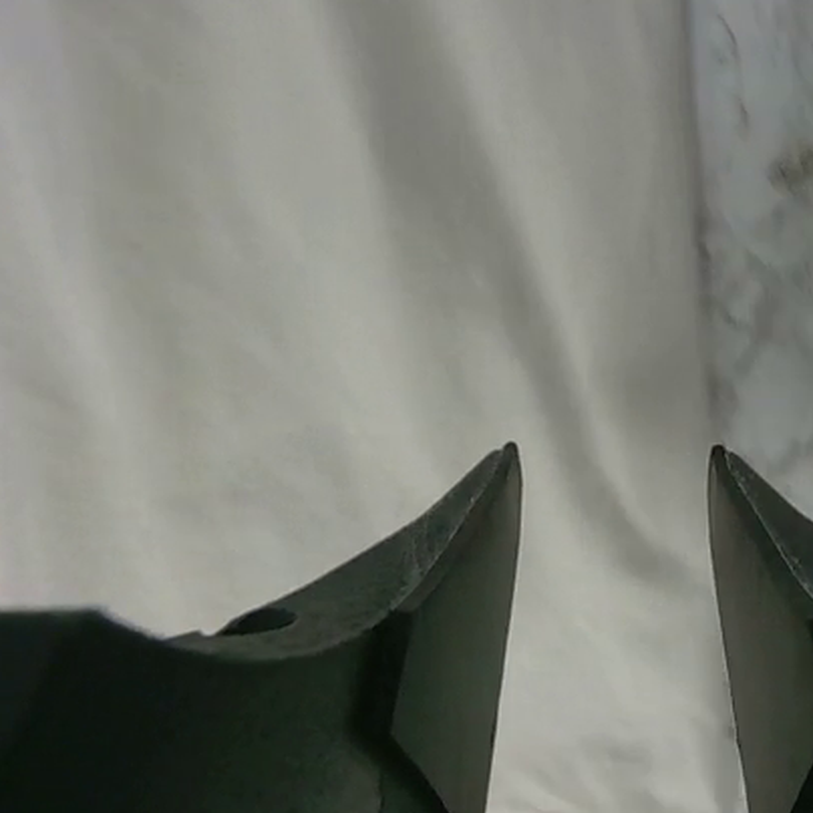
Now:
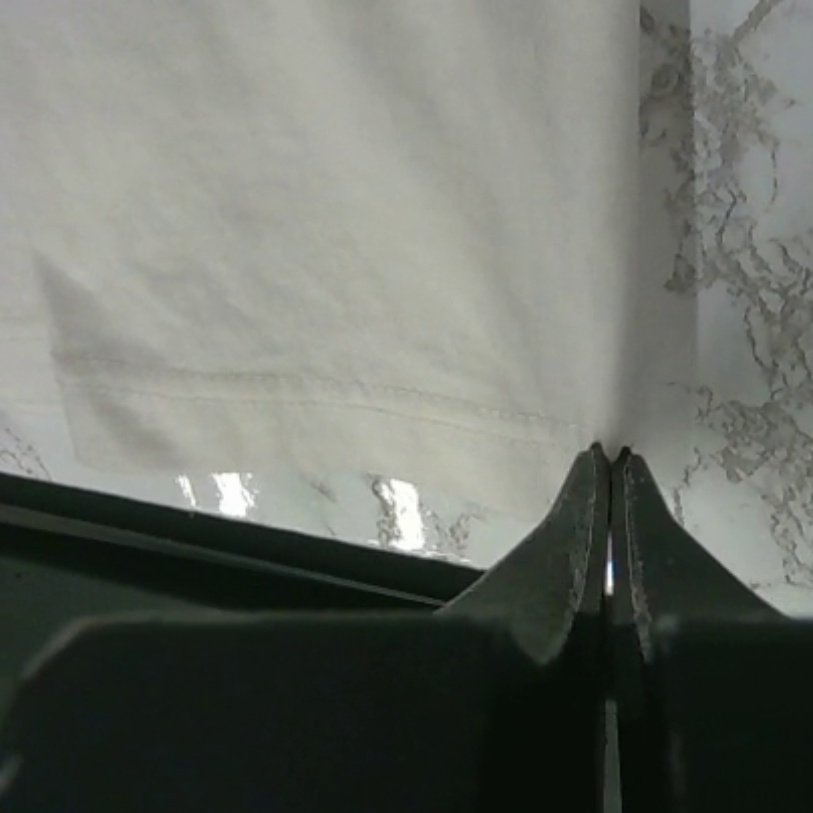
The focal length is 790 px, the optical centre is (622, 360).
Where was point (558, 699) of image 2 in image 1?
on the gripper
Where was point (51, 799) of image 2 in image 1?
on the gripper
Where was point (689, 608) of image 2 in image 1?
on the gripper
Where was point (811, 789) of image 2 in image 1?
on the gripper
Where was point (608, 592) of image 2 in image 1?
on the gripper
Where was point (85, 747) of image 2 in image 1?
on the gripper
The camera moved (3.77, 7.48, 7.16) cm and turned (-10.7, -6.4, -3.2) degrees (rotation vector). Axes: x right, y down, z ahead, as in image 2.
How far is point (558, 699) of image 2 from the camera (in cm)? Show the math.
Match in image 1: it moves with the camera, so can't triangulate
Depth by eye ~ 4.7 cm
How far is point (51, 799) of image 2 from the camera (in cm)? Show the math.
Match in image 1: it moves with the camera, so can't triangulate
Depth by eye ~ 3.0 cm
